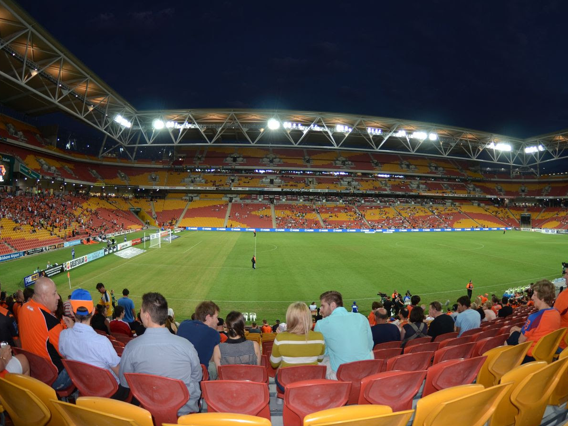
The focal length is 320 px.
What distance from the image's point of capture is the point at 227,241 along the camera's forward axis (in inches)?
1505

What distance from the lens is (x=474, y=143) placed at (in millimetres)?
53123

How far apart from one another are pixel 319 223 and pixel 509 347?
167ft

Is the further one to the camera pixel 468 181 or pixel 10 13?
pixel 468 181

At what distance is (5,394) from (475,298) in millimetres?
18965

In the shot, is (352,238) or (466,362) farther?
(352,238)

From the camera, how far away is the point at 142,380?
2.96 metres

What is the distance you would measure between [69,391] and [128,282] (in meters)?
16.6

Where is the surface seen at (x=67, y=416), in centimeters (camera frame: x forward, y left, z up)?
(227, 138, -131)

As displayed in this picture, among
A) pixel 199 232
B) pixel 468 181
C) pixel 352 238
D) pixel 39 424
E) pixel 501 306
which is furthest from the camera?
pixel 468 181

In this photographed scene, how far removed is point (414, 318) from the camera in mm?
6409

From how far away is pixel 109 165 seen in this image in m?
60.1

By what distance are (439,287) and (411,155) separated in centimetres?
5874

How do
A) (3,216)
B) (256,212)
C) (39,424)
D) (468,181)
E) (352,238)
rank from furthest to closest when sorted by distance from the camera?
(468,181) → (256,212) → (352,238) → (3,216) → (39,424)

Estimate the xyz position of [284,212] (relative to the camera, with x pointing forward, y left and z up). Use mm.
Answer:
(57651, -374, 135)

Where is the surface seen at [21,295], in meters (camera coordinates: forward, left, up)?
(8.92, 6.60, -2.08)

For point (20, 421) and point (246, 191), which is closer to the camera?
point (20, 421)

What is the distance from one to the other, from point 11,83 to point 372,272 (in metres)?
39.4

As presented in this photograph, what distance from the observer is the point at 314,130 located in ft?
182

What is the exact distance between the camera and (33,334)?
4.23m

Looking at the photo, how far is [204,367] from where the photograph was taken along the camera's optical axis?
14.2 feet

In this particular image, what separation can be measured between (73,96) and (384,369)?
1710 inches

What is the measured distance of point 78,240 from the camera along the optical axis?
32688mm
